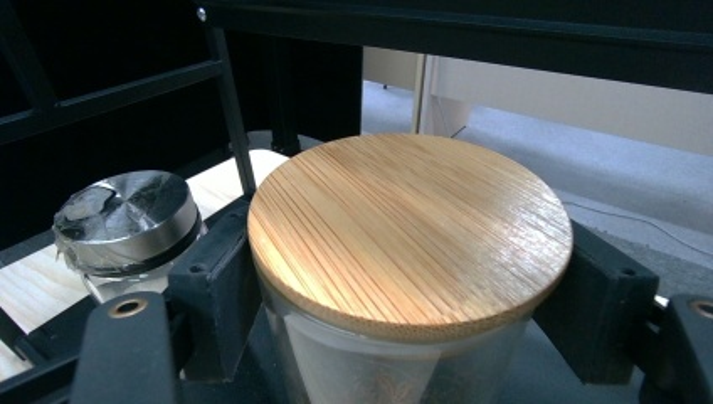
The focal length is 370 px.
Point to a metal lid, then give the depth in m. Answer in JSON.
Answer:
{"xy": [126, 223], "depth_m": 0.152}

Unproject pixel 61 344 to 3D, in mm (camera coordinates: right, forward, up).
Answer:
(-181, 223, -87)

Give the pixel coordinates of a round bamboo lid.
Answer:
[411, 231]

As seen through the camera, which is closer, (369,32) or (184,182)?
(184,182)

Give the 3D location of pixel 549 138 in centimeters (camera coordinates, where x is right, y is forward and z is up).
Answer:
(107.8, 203.2, 35.3)

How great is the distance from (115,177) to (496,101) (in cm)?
142.8

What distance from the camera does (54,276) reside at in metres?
0.280

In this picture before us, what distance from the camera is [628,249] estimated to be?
1.318 m

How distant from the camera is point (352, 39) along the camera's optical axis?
0.700ft

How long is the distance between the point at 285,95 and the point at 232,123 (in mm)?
1055

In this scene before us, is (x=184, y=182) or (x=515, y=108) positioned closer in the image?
(x=184, y=182)

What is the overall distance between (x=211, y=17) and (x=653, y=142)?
138.8cm

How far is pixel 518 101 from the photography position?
134.4 cm

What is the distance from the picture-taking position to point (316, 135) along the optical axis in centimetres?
145.9

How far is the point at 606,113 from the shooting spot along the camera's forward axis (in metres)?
1.194

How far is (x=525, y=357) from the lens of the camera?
0.217m

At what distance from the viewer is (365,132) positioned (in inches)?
81.25

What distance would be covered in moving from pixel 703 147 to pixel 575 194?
527 mm

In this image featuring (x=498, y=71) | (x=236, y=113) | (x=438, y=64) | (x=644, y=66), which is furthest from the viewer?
(x=438, y=64)
